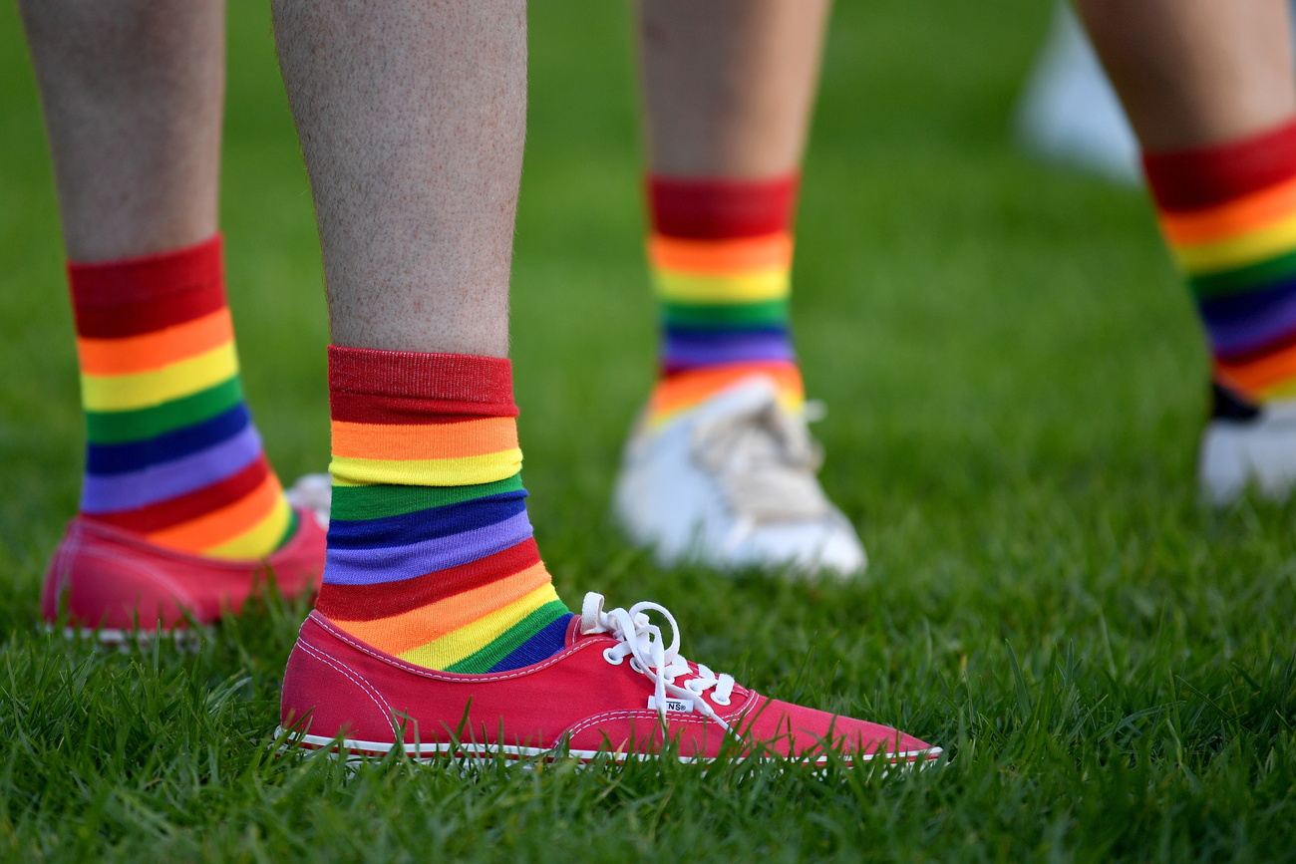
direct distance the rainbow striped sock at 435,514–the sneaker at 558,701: 9.7 cm.
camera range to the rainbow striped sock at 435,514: 70.1 cm.
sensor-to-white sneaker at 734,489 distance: 103.1 cm.
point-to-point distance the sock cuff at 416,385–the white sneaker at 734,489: 38.5 cm.
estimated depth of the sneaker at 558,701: 71.1 cm.
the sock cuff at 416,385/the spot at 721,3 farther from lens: The spot at 721,3.
